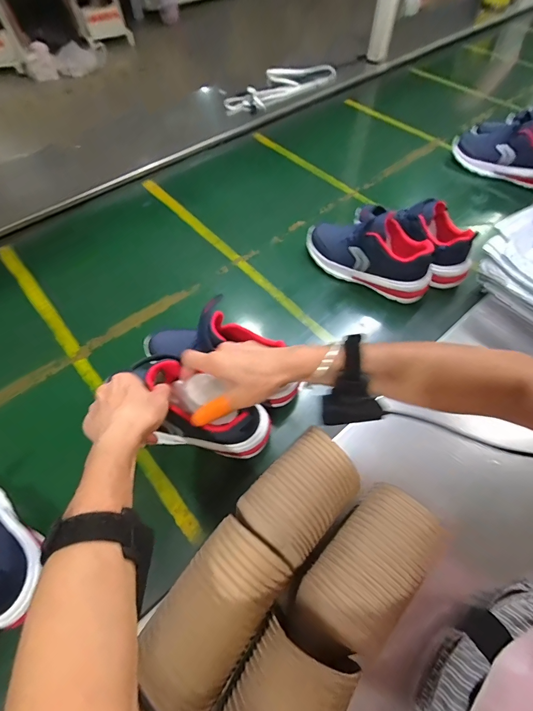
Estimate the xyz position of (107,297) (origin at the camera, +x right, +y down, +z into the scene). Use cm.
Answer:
(-31.4, -11.4, 67.4)

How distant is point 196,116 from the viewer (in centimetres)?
146.5

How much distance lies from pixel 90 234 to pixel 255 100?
2.016 feet

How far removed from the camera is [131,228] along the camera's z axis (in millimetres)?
753

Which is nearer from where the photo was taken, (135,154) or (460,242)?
(460,242)

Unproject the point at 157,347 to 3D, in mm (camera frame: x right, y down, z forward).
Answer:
(-174, -13, 542)

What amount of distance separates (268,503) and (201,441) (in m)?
0.161

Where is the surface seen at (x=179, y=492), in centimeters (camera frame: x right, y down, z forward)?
(-11.8, 18.7, 46.3)

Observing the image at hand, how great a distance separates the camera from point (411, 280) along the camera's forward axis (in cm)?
59.0

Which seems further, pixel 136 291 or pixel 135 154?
pixel 135 154

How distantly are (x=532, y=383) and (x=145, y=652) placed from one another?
0.362m

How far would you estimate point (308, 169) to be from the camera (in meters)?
0.865

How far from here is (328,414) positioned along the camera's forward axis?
1.270 feet

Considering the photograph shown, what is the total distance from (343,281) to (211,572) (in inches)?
21.07

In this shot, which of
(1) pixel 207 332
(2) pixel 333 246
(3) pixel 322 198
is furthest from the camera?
(3) pixel 322 198

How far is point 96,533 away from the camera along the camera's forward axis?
8.83 inches

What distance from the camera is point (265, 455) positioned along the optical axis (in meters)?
0.513

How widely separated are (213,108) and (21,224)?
1.088 meters

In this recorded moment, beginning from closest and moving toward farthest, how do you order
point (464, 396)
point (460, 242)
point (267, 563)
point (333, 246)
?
1. point (267, 563)
2. point (464, 396)
3. point (460, 242)
4. point (333, 246)

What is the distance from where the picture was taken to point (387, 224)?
58.8 centimetres

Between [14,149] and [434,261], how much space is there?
253.2cm

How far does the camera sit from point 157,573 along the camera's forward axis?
0.483 m

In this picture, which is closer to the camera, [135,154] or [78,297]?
[78,297]
